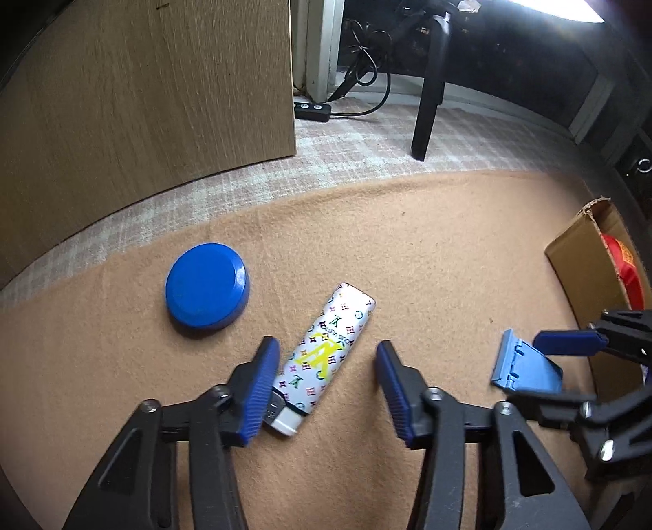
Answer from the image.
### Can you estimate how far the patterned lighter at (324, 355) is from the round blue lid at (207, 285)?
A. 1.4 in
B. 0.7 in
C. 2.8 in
C

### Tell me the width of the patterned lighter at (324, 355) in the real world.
0.9 in

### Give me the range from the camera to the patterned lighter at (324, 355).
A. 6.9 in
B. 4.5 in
B

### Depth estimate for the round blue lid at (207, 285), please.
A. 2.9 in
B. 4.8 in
B

